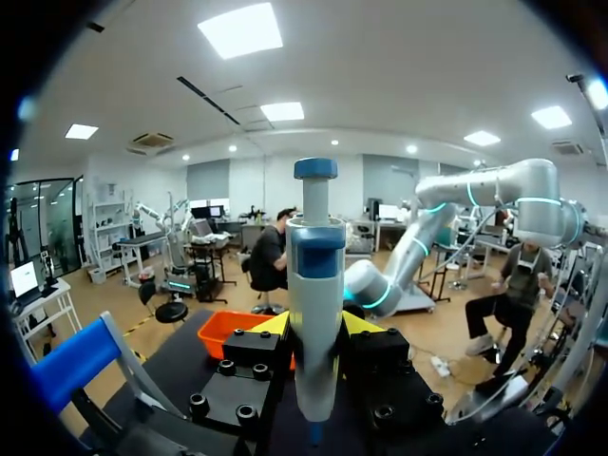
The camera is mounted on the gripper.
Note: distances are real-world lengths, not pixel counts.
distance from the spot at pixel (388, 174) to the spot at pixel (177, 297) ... 5.49 m
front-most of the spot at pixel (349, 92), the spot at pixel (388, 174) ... the spot at pixel (349, 92)
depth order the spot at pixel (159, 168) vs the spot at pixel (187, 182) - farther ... the spot at pixel (187, 182)
